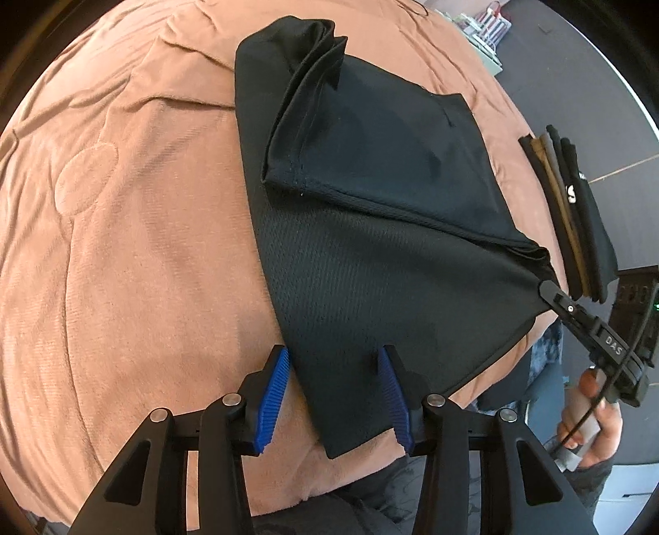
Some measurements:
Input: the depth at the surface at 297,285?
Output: around 12 cm
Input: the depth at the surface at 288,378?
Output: around 12 cm
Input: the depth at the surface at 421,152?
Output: around 17 cm
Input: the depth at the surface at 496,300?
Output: around 17 cm
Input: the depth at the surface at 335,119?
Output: around 14 cm
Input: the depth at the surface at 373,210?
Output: around 13 cm
